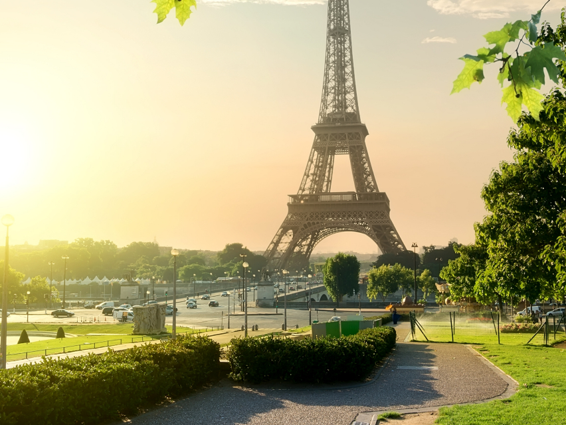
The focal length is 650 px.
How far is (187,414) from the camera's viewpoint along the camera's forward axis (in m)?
14.2

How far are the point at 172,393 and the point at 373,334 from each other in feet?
30.2

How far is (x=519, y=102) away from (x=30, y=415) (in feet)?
34.4

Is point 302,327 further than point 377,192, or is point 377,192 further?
point 377,192

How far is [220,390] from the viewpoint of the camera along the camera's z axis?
17.3 meters

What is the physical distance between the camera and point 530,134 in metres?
14.2

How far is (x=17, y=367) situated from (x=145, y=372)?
113 inches

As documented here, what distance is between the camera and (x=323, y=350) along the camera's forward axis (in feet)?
59.5

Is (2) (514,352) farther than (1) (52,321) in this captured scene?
No

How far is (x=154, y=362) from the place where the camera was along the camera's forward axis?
51.7ft

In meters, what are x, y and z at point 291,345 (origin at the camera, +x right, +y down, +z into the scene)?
(0.29, 3.62, 18.28)

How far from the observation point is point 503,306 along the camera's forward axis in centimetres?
6220

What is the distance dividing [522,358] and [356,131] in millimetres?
41014

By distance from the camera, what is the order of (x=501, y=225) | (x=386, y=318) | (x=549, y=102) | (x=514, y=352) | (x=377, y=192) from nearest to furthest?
(x=549, y=102)
(x=514, y=352)
(x=501, y=225)
(x=386, y=318)
(x=377, y=192)

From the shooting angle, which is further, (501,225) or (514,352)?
(501,225)

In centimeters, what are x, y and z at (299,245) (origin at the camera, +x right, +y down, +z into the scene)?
(173, 303, 6180)

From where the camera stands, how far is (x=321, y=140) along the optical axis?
6278 cm

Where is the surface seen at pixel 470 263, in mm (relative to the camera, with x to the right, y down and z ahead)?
(13312, 3560, 45636)

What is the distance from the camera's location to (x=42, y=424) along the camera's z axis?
466 inches

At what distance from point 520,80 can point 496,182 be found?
29112 millimetres

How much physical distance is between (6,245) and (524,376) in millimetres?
16801

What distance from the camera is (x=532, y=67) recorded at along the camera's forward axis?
11.2 ft

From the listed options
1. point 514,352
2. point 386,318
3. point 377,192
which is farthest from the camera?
point 377,192
